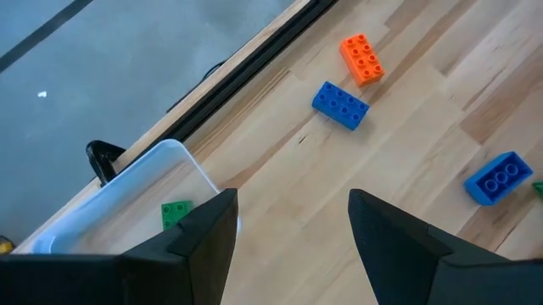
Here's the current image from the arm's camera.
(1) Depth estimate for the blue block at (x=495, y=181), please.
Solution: 313 millimeters
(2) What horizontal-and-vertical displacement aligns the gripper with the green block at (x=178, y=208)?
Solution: Left 123 millimeters and down 115 millimeters
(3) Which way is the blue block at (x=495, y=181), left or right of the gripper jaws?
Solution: Right
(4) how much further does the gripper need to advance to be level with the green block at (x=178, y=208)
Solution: 186 millimeters
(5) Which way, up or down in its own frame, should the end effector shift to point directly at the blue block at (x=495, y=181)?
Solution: Down
